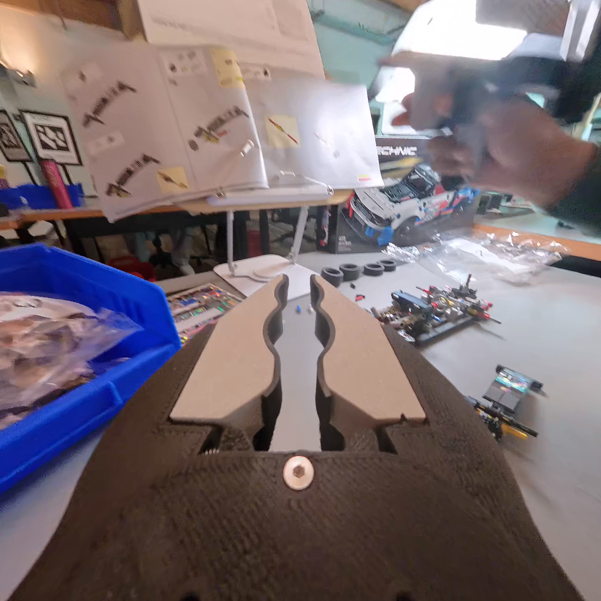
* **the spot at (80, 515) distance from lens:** 4.7 cm
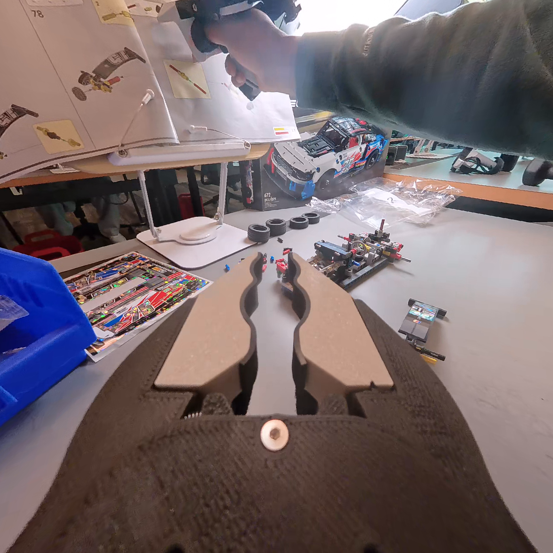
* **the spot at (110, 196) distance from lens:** 166.6 cm
